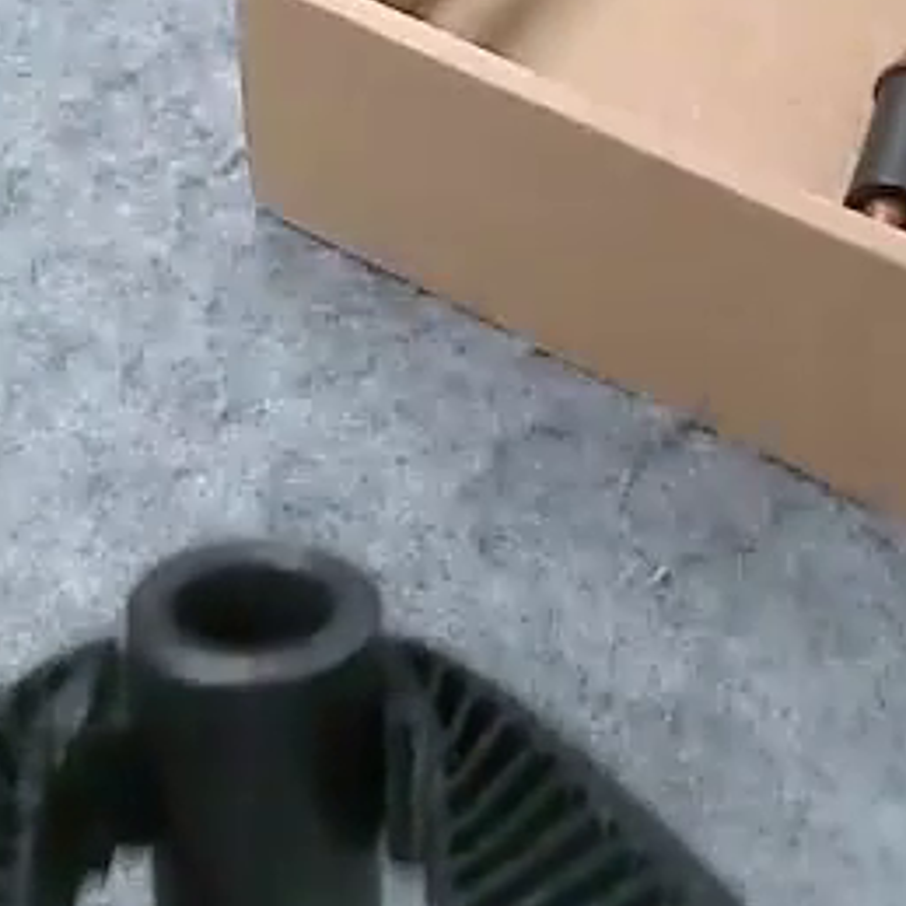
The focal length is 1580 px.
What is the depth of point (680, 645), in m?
0.280
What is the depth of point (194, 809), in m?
0.122
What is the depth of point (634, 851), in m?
0.105
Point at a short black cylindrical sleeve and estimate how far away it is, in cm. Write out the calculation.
Location: (257, 802)
Edge pixels: (148, 781), (383, 781)
Size in the image = 383 - 148 = 235 px
True size ≈ 1.9 cm
Distance = focal length × true size / size in the image = 1580 × 1.9 / 235 = 12.8 cm
